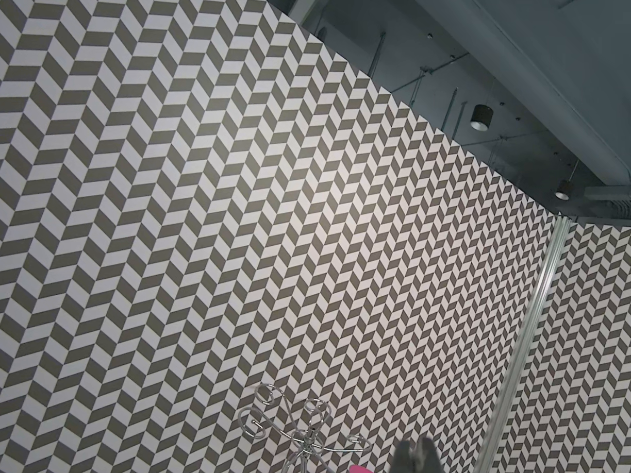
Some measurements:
Of the two, the point at (286, 430) and the point at (99, 140), the one nearest the camera is the point at (99, 140).
The depth of the point at (263, 49) is 23.2 in.
The distance between the lens and the point at (0, 27) is 20.3 in.
